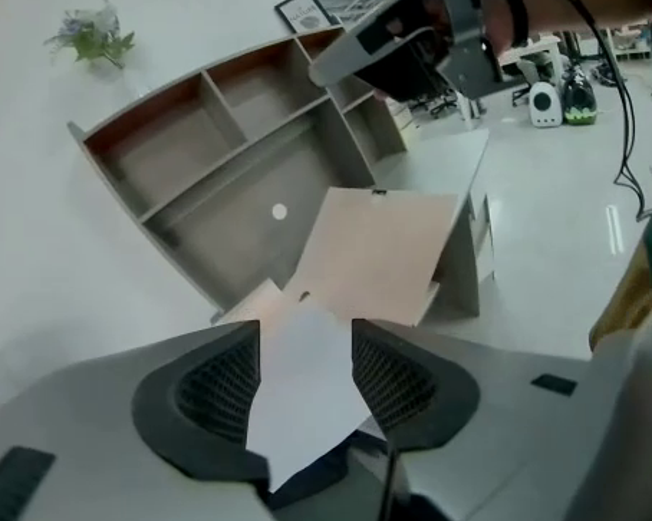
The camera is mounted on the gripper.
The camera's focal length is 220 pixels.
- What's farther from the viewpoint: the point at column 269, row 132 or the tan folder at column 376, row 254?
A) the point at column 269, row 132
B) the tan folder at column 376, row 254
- A
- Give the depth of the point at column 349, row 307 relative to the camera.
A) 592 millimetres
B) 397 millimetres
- B
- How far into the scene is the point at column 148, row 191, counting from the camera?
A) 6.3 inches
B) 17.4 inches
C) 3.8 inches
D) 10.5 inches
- B
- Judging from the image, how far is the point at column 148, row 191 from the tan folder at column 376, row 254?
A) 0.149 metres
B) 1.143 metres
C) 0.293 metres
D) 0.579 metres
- D
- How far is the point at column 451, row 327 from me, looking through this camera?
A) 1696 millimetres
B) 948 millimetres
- B
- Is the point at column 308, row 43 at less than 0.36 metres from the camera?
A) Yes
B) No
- B
